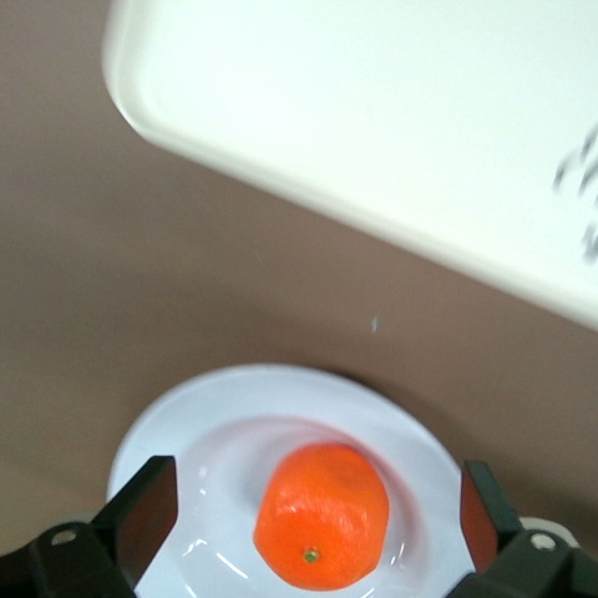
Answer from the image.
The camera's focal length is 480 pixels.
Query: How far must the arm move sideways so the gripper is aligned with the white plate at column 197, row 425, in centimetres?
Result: I'd say 7.8 cm left.
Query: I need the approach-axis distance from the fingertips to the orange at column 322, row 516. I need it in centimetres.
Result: 7.6 cm in the pointing direction.
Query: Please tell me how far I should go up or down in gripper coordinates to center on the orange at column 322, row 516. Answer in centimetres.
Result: Move 5.3 cm down.
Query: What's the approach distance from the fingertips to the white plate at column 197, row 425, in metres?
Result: 0.112 m more.
